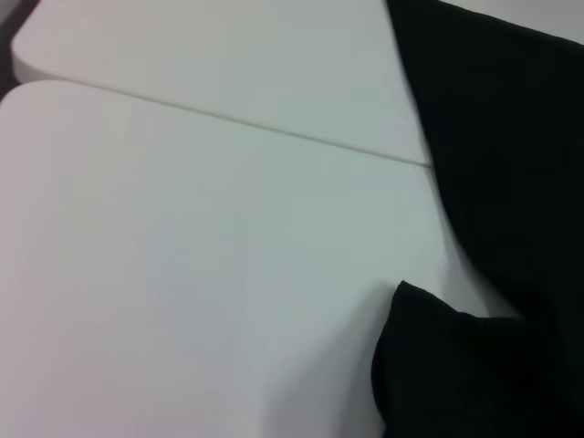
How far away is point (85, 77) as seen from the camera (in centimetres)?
32.5

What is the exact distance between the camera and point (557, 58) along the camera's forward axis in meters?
0.530

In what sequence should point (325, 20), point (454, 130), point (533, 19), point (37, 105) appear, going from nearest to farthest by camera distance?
1. point (37, 105)
2. point (454, 130)
3. point (325, 20)
4. point (533, 19)

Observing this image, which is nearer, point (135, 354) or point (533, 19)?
point (135, 354)

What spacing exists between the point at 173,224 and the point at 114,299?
0.051 metres

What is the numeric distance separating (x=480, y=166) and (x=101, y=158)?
0.237 metres

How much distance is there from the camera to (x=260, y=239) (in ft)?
0.900

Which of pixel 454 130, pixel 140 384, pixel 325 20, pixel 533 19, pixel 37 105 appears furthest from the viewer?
pixel 533 19

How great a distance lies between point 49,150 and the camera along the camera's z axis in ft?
0.919

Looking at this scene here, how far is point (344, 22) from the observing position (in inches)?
18.77

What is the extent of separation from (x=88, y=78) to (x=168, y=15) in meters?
0.104

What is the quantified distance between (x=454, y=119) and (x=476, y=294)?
0.525ft

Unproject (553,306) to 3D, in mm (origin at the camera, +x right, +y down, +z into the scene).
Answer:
(133, 42, 279)

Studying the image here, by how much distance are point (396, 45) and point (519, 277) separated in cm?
25.1

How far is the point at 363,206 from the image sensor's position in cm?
31.3

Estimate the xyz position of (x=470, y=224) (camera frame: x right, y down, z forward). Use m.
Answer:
(0.108, 0.001, 0.328)

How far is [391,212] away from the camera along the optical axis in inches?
12.47

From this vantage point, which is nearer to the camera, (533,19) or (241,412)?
(241,412)

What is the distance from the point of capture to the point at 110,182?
27.5 cm

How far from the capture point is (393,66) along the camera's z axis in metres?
0.443

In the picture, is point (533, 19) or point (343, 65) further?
point (533, 19)

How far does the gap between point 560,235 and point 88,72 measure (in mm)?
296

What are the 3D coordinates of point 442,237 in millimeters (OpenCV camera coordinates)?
(88, 9, 314)
